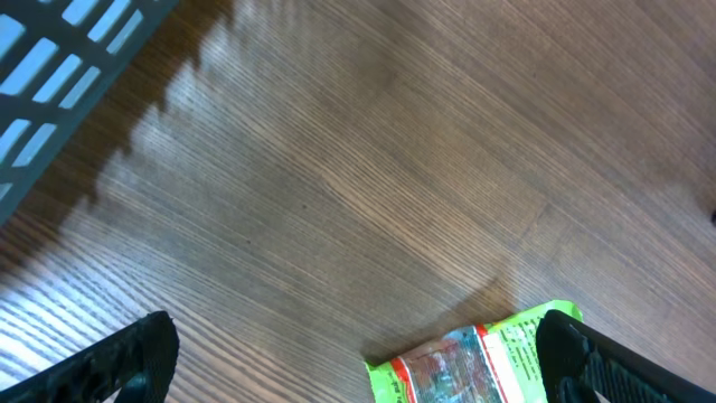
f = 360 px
estimated 3D distance, the point at (47, 18) to the point at (375, 363): 27.4 centimetres
camera range to the point at (216, 221): 25.3 centimetres
distance from camera to the point at (375, 363): 28.0 centimetres
